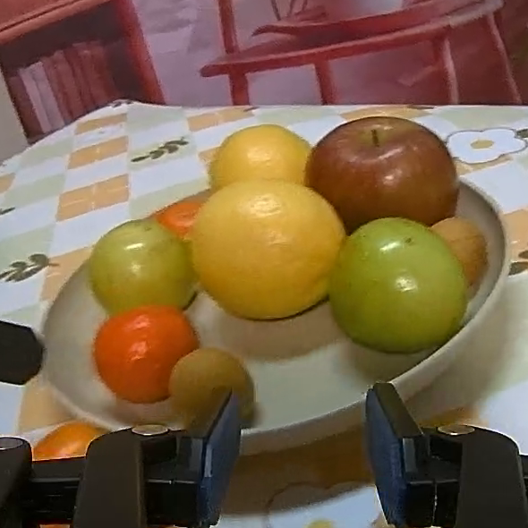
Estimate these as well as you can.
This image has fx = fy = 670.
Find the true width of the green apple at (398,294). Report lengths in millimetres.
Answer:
48 millimetres.
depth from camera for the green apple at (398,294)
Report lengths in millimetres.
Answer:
216 millimetres.
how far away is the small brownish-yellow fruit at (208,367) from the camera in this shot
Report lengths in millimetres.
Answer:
217 millimetres.
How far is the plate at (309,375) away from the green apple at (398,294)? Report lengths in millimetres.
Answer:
47 millimetres.
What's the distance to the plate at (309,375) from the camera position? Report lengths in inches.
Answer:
9.3 inches.
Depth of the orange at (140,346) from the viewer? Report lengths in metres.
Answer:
0.227 metres.
